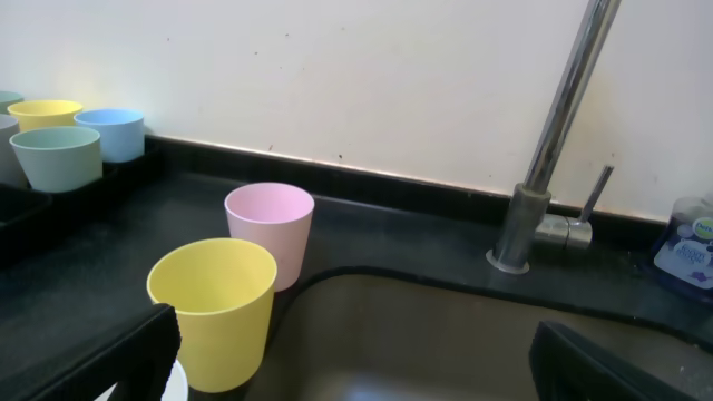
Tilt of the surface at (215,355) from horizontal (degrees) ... 86
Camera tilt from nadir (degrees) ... 63
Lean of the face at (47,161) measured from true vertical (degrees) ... 4
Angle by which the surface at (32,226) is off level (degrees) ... 89
